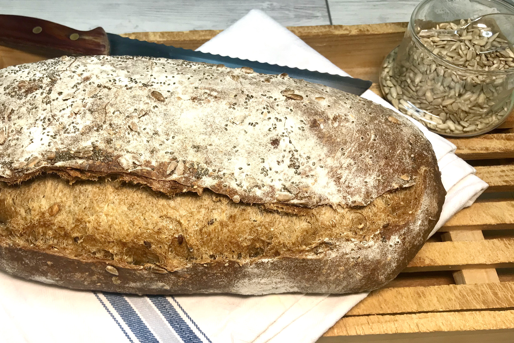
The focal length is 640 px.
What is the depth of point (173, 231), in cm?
38.5
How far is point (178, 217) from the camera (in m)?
0.385
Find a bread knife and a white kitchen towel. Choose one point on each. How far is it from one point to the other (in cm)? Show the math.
Bread knife: pixel (116, 44), depth ≈ 48.8 cm
White kitchen towel: pixel (301, 55), depth ≈ 50.7 cm
Gap in the image plane ≈ 14.3 cm
Depth gap = 50.7 − 48.8 = 1.9 cm
Distance = √(gap in the image plane² + depth gap²) = √(14.3² + 1.9²) = 14.4 cm
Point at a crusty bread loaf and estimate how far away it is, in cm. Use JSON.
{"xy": [178, 177], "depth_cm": 37.8}
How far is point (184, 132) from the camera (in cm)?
38.7
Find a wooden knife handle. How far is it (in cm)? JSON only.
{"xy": [31, 34], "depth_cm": 48.4}
